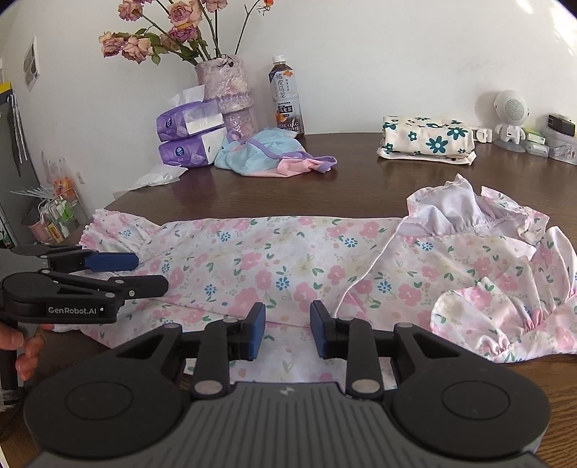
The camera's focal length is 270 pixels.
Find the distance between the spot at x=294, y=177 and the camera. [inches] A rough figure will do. The depth is 15 inches.
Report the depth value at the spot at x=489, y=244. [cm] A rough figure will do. That's 18 centimeters.
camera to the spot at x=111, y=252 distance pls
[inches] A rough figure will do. Looks like 9 inches.
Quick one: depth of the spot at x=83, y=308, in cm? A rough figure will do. The camera is 13 centimeters from the spot at x=83, y=308.
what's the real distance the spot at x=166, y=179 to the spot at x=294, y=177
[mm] Around 294 millimeters.
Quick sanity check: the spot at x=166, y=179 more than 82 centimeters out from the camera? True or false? False
